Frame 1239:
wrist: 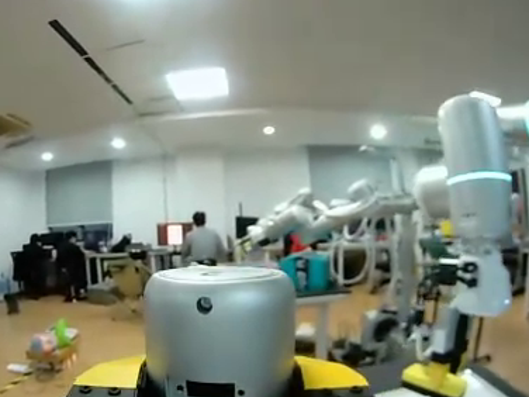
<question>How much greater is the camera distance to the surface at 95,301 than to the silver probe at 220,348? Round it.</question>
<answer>12 ft.</answer>
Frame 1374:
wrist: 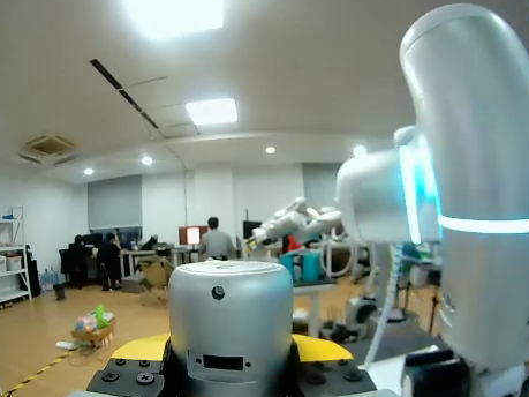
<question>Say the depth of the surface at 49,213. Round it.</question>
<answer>12 ft.</answer>
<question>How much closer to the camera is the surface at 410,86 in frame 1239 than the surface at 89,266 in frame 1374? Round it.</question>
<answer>3 ft.</answer>
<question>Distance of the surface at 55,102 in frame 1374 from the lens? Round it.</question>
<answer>6 ft.</answer>
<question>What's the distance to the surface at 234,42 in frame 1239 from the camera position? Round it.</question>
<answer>8 ft.</answer>
